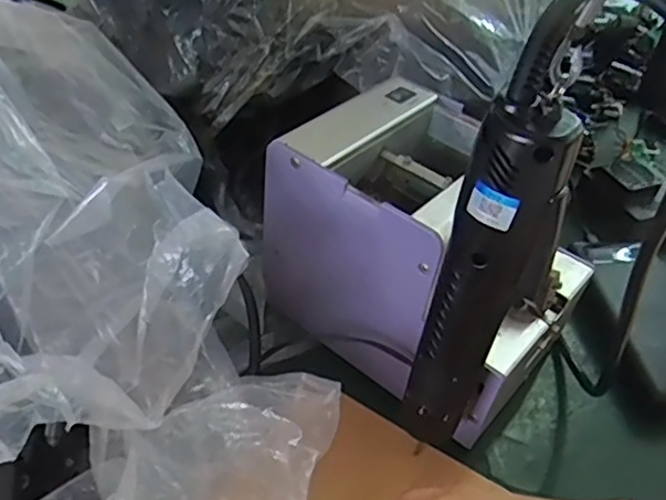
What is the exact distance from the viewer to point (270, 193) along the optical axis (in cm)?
41.1

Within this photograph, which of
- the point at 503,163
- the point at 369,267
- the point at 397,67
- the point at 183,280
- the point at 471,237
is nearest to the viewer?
the point at 503,163

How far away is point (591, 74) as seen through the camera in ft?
2.531

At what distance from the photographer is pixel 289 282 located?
1.448ft

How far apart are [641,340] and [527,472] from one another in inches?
5.40

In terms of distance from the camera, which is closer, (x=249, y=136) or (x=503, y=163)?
(x=503, y=163)

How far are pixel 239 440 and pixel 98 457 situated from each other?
7.3cm

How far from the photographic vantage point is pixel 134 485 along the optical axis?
0.969ft

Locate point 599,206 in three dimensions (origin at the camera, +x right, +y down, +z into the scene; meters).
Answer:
(0.232, -0.037, 0.569)

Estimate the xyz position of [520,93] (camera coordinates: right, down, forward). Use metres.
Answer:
(0.071, -0.059, 0.249)

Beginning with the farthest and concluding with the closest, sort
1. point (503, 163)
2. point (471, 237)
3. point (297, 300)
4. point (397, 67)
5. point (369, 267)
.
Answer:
point (397, 67)
point (297, 300)
point (369, 267)
point (471, 237)
point (503, 163)

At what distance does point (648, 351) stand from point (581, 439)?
0.267 feet

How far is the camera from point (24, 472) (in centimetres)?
32.8

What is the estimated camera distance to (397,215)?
347mm

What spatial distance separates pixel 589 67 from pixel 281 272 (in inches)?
21.41

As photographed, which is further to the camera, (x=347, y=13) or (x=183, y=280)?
(x=347, y=13)

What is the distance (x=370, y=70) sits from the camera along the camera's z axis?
1.658 ft

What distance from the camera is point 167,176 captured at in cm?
32.9

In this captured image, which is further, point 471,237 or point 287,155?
point 287,155

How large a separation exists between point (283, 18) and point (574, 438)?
364 mm

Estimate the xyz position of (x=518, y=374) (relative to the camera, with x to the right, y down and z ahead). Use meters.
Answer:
(0.117, 0.079, 0.408)

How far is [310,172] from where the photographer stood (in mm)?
377

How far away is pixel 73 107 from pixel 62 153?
40mm
